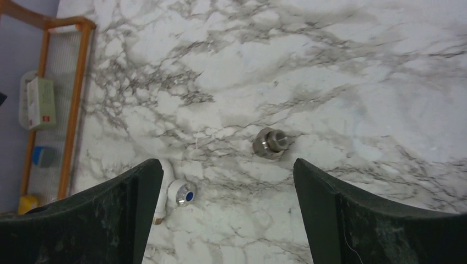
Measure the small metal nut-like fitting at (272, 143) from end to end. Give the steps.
Actual size ≈ 3.9 cm
Edges: (257, 136), (284, 150)
Size in pixels = √((284 - 257)² + (150 - 136)²) = 30 px
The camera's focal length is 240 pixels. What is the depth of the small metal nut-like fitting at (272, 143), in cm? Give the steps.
Distance = focal length · actual size / size in pixels = 240 · 3.9 / 30 = 31.2 cm
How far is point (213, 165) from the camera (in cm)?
37.8
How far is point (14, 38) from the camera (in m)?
0.560
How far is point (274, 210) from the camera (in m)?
0.329
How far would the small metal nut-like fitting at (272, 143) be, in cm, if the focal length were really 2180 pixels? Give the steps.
Distance = focal length · actual size / size in pixels = 2180 · 3.9 / 30 = 283.4 cm
